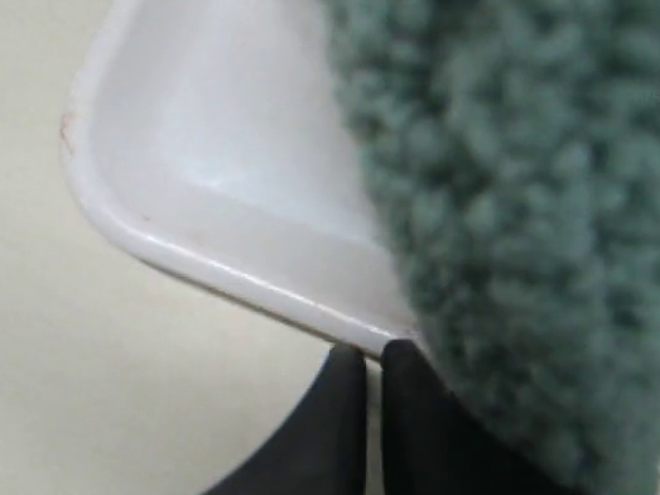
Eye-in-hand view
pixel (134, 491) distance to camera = 13.7 cm
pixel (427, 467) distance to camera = 7.3 cm
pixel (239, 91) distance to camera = 15.5 cm
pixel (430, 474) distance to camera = 7.1 cm
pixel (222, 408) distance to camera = 13.9 cm
